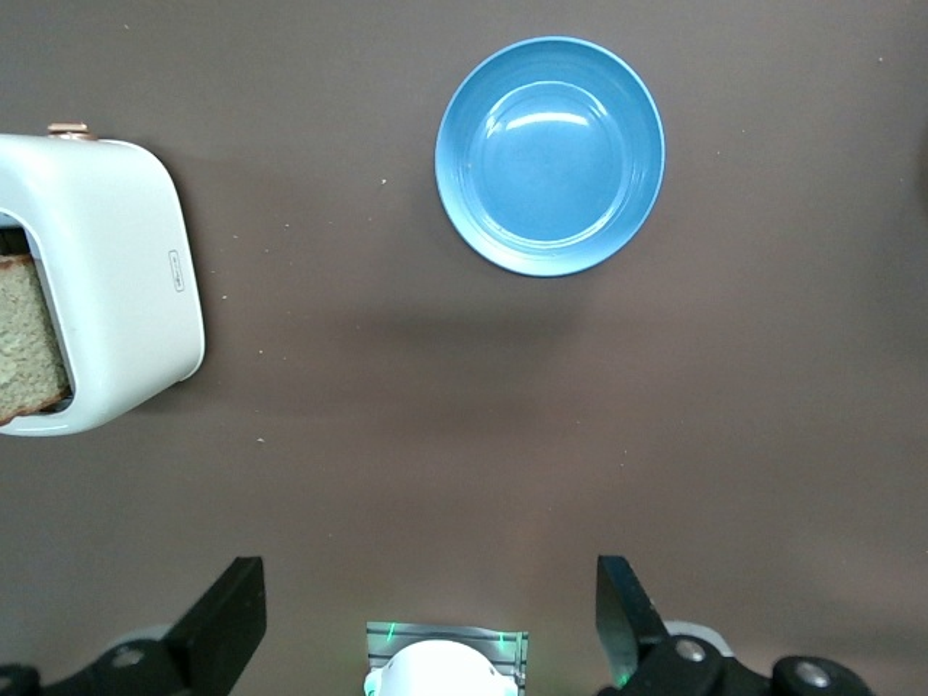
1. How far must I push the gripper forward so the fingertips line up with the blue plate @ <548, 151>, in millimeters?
358 millimeters
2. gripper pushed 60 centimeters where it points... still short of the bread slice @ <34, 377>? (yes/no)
no
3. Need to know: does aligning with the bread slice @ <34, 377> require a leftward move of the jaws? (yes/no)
yes
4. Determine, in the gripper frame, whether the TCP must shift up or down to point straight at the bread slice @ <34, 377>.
up
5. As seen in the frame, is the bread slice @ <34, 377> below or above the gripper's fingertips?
above
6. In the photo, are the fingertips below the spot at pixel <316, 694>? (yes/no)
no
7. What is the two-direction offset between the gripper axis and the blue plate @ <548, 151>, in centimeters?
8.1 centimeters right, 21.3 centimeters up
